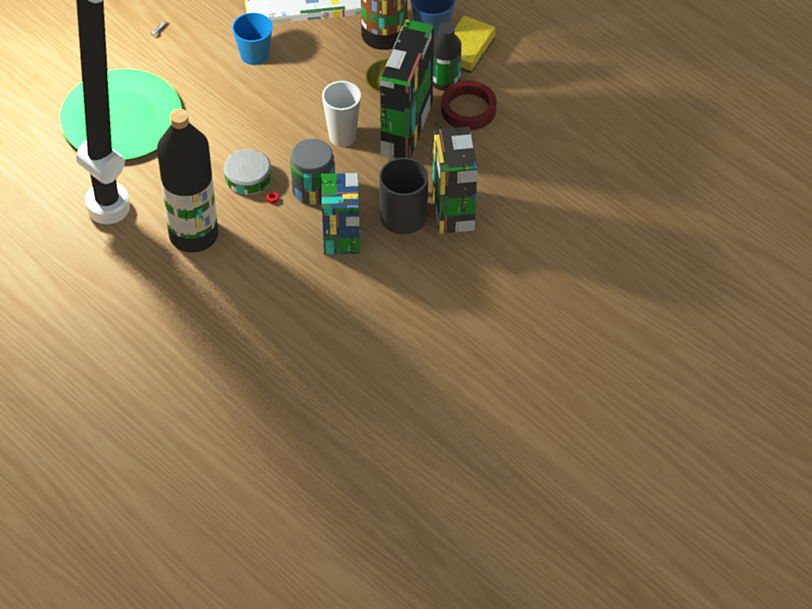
The camera is separated from the can seen at (247, 171) by 3.76 m.
Pixel (707, 343) appears at a camera distance of 3.58 m.
The picture puts pixel (315, 223) at a depth of 3.74 m.
Between the cup seen at (342, 112) and the bottle seen at (187, 185), the distance is 0.36 m.
The z-distance from the camera to the cup seen at (342, 112) is 3.75 m.
The nearer to the camera, of pixel (537, 538) and the plate seen at (130, 112), is pixel (537, 538).
The camera sees the bottle seen at (187, 185) at a depth of 3.55 m.
